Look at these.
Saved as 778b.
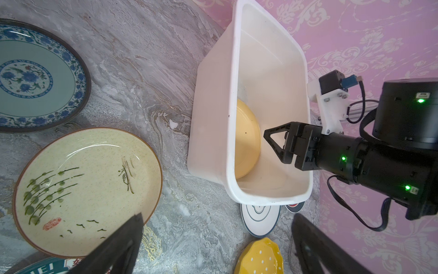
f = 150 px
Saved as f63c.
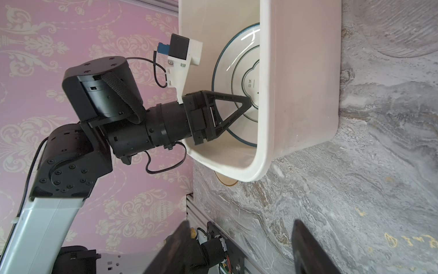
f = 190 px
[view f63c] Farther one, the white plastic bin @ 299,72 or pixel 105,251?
It would be pixel 105,251.

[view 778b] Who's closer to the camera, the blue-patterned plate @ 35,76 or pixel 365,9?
The nearer one is the blue-patterned plate @ 35,76.

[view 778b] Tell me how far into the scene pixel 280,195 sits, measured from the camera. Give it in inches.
About 10.7 inches from the camera.

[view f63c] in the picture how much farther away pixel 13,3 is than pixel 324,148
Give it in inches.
Pixel 13,3 is 10.4 inches farther back.

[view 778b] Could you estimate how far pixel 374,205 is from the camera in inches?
Looks like 23.7 inches.

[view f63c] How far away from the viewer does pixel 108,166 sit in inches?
Roughly 10.8 inches from the viewpoint.

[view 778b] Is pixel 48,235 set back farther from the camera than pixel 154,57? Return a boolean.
false

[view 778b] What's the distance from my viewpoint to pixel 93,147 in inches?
Approximately 10.0 inches.

